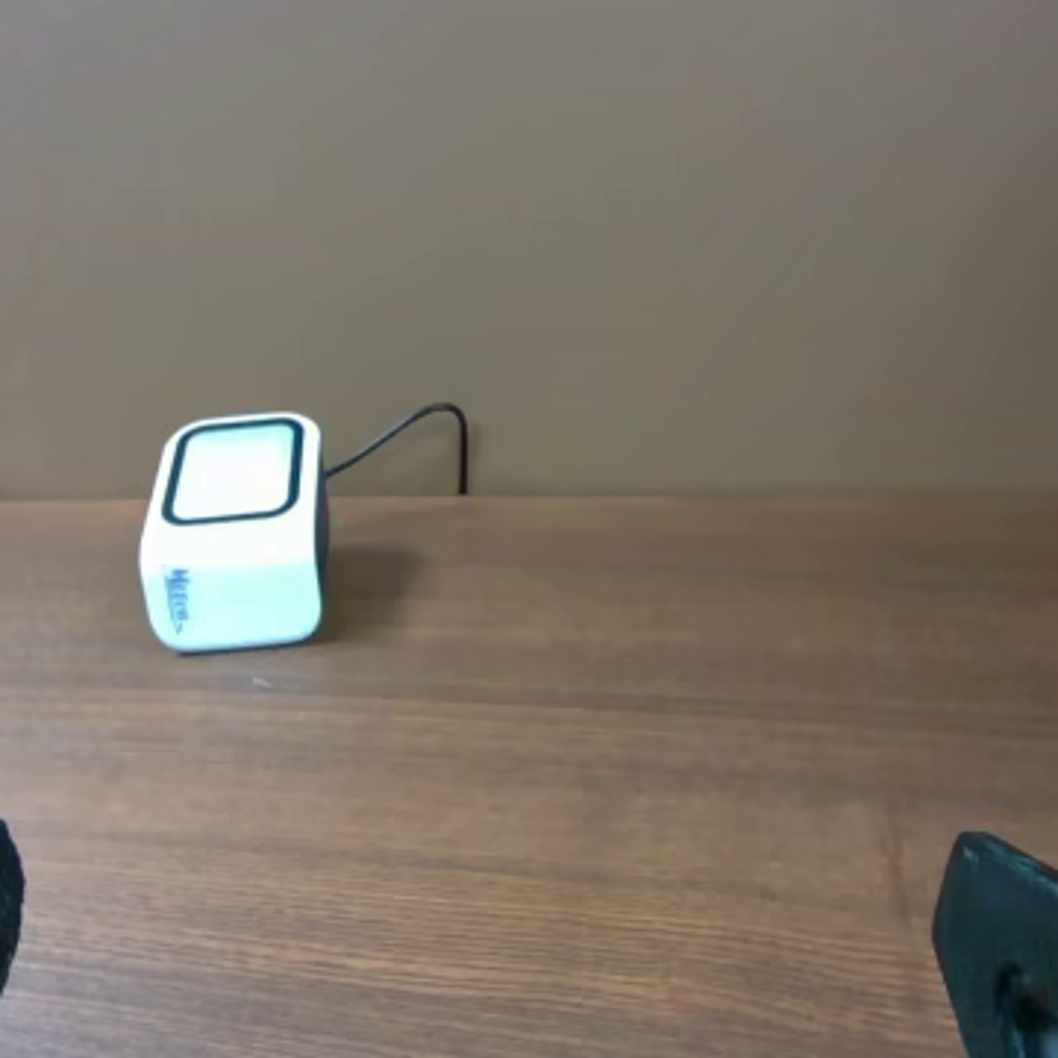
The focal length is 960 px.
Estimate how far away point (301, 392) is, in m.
0.641
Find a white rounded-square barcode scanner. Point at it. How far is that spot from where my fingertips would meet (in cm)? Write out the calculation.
Where the fingertips would meet: at (476, 876), depth ≈ 9.5 cm
White rounded-square barcode scanner: at (236, 533), depth ≈ 48.1 cm
Forward = object depth - fingertip depth = 48.1 - 9.5 = 38.6 cm
Right of the fingertips ≈ -12.2 cm
Down from the fingertips ≈ -3.1 cm
Distance = sqrt(forward^2 + right^2 + down^2) = sqrt(38.6^2 + (-12.2)^2 + (-3.1)^2) = 40.6 cm
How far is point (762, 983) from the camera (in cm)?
29.3
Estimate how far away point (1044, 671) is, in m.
0.423
